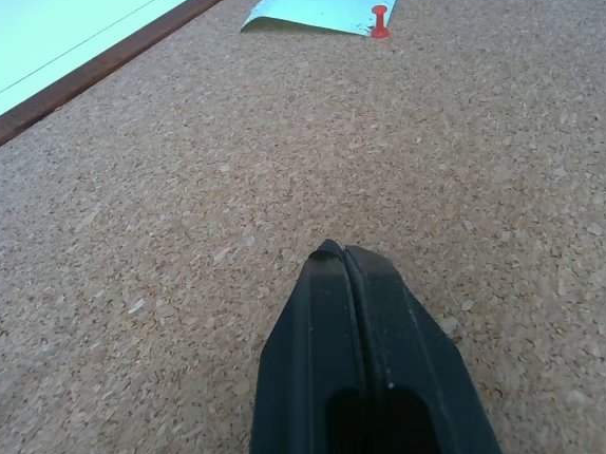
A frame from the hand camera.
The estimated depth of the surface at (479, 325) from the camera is 9 cm.
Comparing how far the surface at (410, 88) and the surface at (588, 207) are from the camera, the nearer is the surface at (588, 207).
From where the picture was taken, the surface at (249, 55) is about 19 cm away.
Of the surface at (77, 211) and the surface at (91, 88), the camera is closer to the surface at (77, 211).
